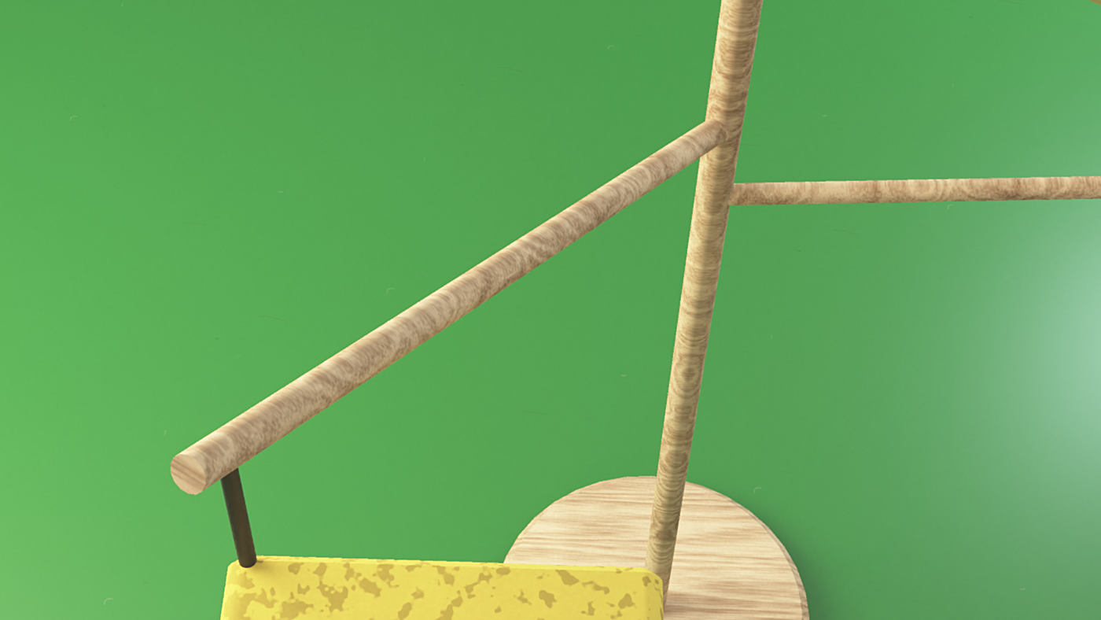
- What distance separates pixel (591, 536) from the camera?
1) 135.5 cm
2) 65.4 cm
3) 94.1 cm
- 2) 65.4 cm
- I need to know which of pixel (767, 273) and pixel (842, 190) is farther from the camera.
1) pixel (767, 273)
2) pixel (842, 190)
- 1) pixel (767, 273)
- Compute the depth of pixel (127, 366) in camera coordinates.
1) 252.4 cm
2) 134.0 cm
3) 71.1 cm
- 3) 71.1 cm
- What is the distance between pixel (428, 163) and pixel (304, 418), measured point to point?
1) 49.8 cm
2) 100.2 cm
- 1) 49.8 cm
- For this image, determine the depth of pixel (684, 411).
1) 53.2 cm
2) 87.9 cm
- 1) 53.2 cm
